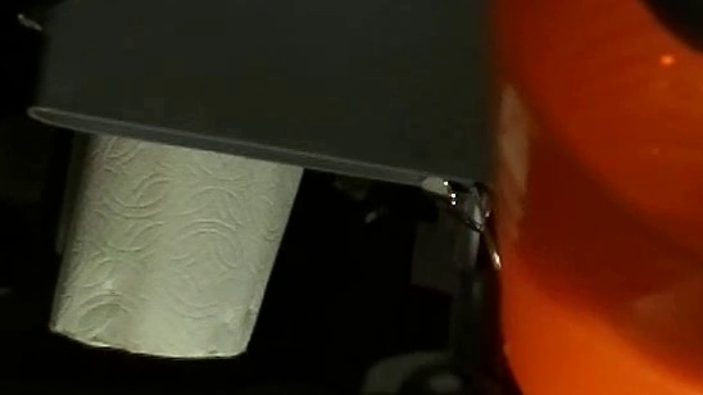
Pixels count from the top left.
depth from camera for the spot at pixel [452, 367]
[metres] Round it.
0.12m
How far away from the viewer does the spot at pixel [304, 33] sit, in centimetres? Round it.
42cm
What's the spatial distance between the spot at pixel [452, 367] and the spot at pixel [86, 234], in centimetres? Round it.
49cm
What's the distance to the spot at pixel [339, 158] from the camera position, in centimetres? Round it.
43cm
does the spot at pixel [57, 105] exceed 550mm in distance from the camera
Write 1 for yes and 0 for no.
0
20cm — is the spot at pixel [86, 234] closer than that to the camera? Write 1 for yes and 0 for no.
0
